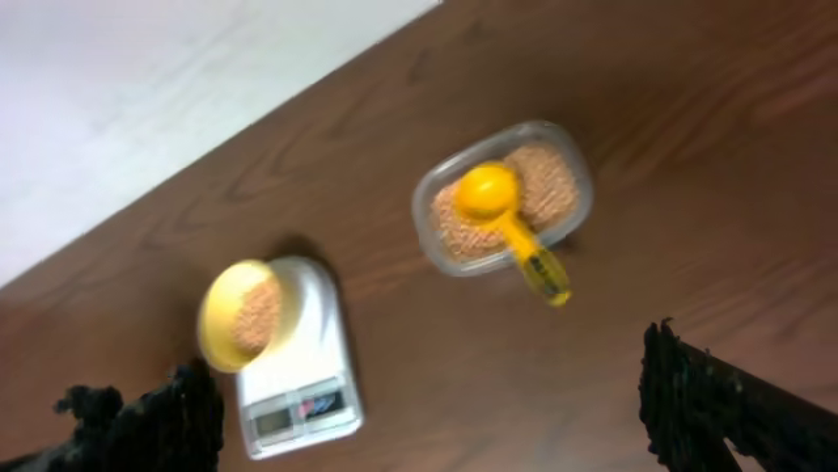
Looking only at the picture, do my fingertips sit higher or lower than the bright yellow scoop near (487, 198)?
Lower.
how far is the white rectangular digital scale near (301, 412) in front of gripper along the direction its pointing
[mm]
About 283 mm.
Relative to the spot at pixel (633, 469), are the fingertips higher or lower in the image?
Higher.
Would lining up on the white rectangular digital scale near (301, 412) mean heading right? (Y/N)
N.
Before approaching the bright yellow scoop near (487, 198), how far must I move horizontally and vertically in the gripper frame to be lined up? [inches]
2.8 in to the right and 2.9 in down.
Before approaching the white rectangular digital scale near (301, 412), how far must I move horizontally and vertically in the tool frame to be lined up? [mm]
131 mm to the left and 315 mm down.
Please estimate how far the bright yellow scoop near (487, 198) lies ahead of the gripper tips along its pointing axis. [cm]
About 33.0 cm.
